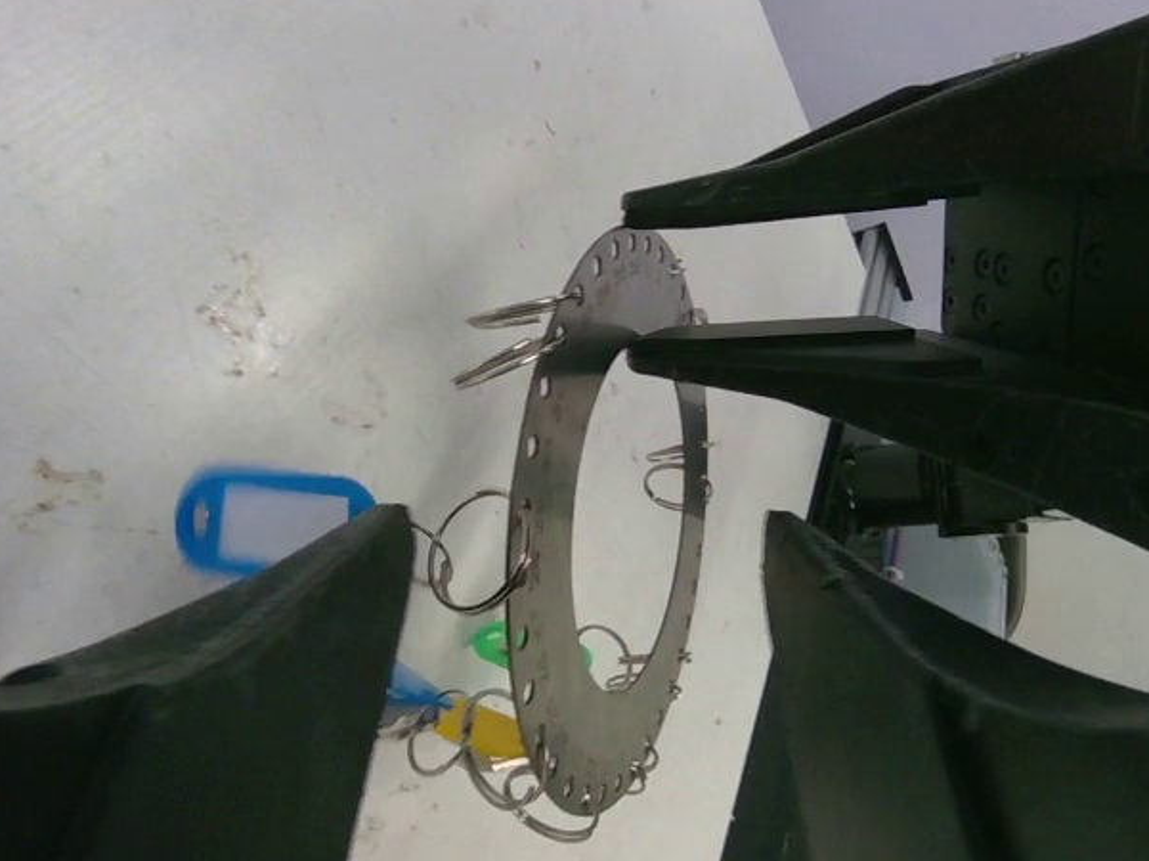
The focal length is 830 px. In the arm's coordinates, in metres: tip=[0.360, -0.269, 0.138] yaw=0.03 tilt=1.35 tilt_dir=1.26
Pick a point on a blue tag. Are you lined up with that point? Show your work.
Blue tag: pixel (272, 521)
Going straight down, the gripper lands at: (560, 526)
Error right in the image ≈ 0.018 m (measured parallel to the ground, though from here the point appears left of the landing spot)
Error up in the image ≈ 0.015 m
Image right, in the arm's axes = (cos(yaw), sin(yaw)) = (cos(0.03), sin(0.03)) = (1.000, 0.030)
Image up, in the arm's axes = (-sin(yaw), cos(yaw)) = (-0.030, 1.000)
Move = error right × image right + error up × image up = 0.018 × (1.000, 0.030) + 0.015 × (-0.030, 1.000) = (0.018, 0.016) m
Goal = tip + move = (0.360, -0.269) + (0.018, 0.016) = (0.378, -0.253) m
Distance to move = √(0.018² + 0.016²) = 0.024 m
Lined up (within 0.02 m)? 0.024 ≥ 0.02, so no
